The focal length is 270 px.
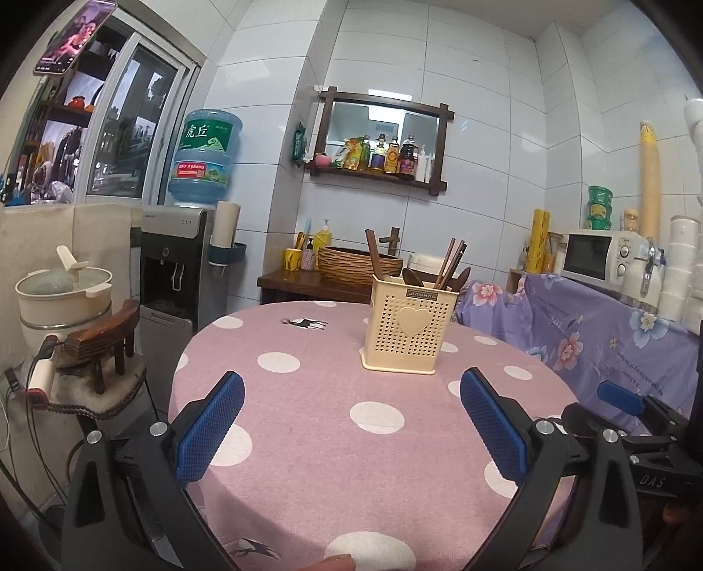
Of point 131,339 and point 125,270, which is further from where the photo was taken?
point 125,270

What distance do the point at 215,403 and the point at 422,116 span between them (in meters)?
1.667

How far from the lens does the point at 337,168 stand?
129.2 centimetres

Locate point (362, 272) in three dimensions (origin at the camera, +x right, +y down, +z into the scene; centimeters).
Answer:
(3.9, -8.5, 105.5)

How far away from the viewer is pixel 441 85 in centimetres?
120.6

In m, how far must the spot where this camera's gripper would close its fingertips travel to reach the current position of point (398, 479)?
0.177

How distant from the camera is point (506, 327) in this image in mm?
948

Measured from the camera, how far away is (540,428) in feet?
0.203

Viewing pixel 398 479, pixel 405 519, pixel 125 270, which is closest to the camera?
pixel 405 519

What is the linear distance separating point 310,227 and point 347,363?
1.115 meters

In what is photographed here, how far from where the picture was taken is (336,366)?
0.441 m

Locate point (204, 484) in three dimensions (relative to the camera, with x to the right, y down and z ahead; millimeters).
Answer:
(-133, 171, 169)

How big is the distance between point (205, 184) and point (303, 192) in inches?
25.60

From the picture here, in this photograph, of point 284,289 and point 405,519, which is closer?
point 405,519

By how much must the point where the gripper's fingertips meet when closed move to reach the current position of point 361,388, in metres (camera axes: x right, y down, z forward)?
(0.014, 0.106, 0.255)

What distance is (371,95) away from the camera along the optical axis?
1.219 m

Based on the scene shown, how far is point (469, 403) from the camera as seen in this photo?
9.9 cm

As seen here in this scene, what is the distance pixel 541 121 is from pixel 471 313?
1488mm

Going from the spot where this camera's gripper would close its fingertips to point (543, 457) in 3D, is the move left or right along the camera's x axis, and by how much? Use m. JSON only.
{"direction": "right", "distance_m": 0.053}

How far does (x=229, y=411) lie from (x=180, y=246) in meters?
0.942

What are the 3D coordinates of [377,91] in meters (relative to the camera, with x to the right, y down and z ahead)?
(0.147, -1.193, 1.251)

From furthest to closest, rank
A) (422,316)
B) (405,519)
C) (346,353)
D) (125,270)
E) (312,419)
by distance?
1. (125,270)
2. (346,353)
3. (422,316)
4. (312,419)
5. (405,519)

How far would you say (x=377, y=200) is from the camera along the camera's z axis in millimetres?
1398

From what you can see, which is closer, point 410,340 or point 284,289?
point 410,340

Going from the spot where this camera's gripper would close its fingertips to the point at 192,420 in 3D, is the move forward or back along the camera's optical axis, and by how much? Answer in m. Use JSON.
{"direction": "back", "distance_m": 0.060}

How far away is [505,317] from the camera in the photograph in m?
0.959

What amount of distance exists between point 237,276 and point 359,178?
0.821m
